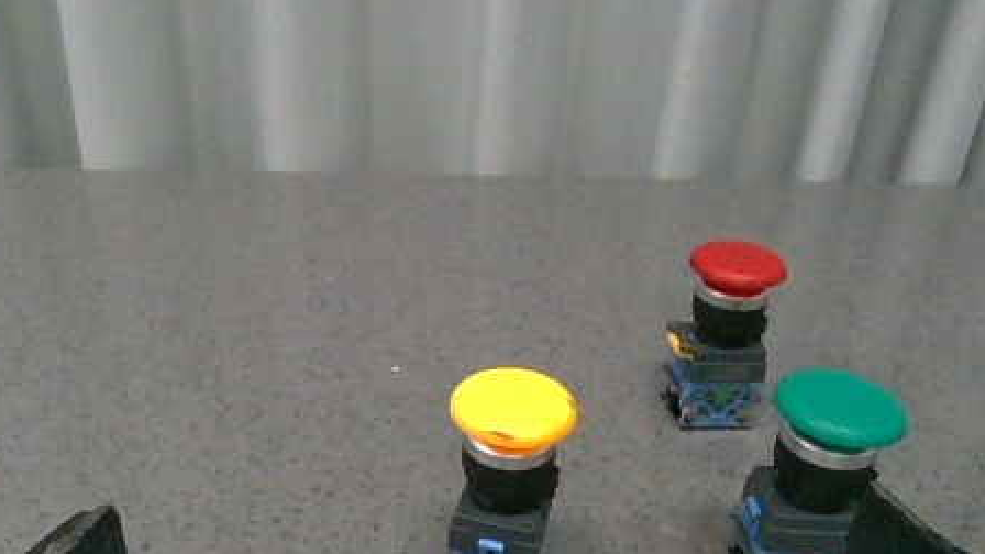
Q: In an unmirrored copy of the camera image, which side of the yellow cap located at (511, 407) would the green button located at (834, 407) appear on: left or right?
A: right
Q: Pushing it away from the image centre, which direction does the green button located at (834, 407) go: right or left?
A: right
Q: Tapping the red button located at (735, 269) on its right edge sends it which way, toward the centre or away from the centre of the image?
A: toward the centre
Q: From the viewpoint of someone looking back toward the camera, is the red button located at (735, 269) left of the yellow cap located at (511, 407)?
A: yes
